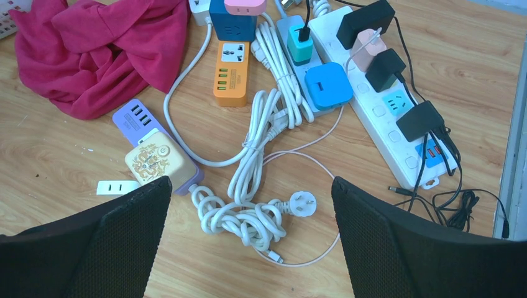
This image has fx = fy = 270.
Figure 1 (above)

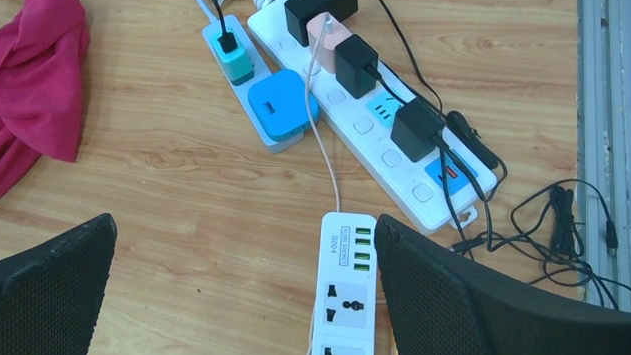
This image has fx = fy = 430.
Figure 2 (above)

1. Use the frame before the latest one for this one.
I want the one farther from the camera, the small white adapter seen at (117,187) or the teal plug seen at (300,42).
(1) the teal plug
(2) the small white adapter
1
